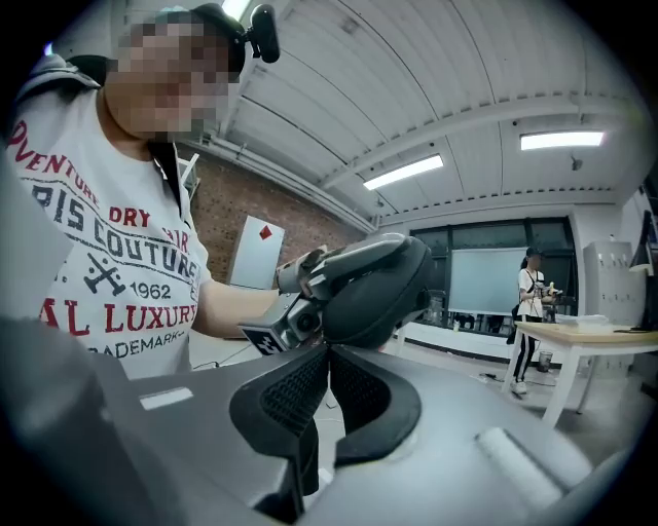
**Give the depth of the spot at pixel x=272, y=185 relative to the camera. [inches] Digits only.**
99.6

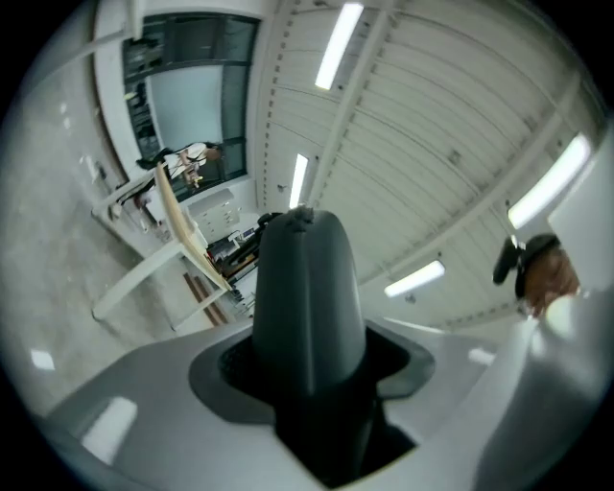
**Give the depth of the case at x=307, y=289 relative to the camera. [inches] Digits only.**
2.9

